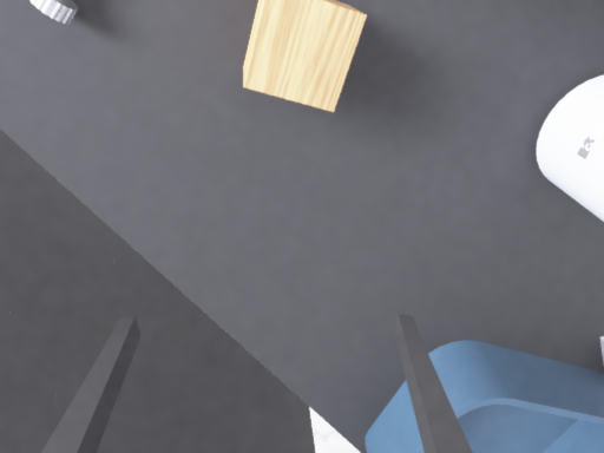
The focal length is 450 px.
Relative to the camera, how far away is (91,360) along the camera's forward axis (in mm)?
678

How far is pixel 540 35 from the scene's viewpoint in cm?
25.1

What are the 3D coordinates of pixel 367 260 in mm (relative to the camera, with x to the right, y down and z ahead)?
(47, 24, 320)

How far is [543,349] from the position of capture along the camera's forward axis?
0.393 meters

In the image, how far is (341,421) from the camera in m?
0.416

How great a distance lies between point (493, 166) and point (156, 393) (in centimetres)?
67.9

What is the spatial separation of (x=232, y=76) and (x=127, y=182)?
0.297 feet

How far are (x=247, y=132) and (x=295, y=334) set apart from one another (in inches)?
6.59

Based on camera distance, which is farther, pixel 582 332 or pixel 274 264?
pixel 582 332

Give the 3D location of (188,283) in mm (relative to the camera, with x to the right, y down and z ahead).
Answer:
(-80, 40, 314)

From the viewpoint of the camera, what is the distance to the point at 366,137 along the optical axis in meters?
0.271

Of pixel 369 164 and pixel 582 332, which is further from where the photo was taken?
pixel 582 332

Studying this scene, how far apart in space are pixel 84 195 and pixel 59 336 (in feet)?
1.552

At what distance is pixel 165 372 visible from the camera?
81.1 centimetres

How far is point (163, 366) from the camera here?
32.04 inches

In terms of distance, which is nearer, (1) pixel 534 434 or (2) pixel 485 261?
(2) pixel 485 261

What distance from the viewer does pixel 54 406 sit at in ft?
1.918
